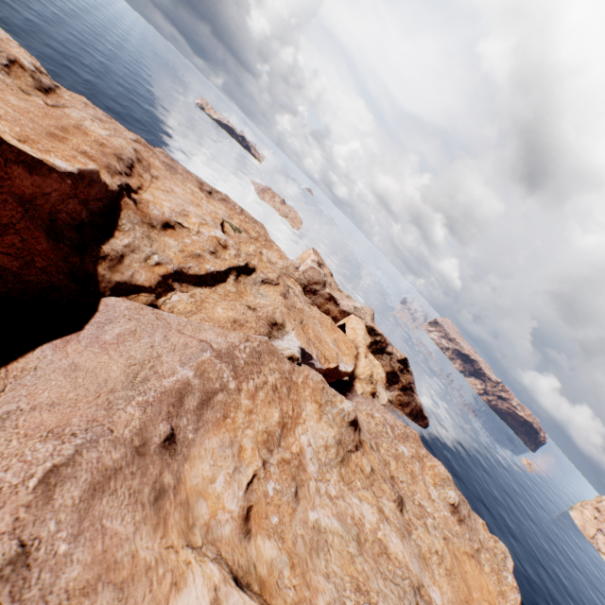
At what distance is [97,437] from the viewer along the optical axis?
13594mm

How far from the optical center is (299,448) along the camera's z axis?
23.9m

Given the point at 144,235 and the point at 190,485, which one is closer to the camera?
the point at 190,485

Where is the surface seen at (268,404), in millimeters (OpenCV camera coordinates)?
(-2680, 8115, 24156)

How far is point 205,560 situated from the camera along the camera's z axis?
1359cm

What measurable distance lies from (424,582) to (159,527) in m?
21.4

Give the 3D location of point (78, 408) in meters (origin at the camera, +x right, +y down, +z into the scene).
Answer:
(-11.03, 5.25, 14.93)

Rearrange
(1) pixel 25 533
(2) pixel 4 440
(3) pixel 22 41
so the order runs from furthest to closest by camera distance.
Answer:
(3) pixel 22 41
(2) pixel 4 440
(1) pixel 25 533

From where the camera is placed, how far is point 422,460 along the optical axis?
4609 cm

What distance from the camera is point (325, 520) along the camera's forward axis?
20672mm

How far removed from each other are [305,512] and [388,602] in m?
6.50

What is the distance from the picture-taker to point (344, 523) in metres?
21.7

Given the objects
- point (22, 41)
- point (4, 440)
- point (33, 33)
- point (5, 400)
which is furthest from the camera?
point (33, 33)

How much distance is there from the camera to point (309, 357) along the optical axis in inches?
1412

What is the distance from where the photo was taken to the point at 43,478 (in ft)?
37.2

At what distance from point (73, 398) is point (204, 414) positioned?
268 inches

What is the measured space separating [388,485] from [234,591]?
67.5 ft

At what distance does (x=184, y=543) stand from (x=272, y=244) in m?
60.7

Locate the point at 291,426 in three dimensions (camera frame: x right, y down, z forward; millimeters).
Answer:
(-903, 10325, 25125)

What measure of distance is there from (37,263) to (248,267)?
24.8 meters

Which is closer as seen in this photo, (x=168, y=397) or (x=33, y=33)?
(x=168, y=397)

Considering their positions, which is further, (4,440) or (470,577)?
(470,577)

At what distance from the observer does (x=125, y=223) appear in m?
27.8
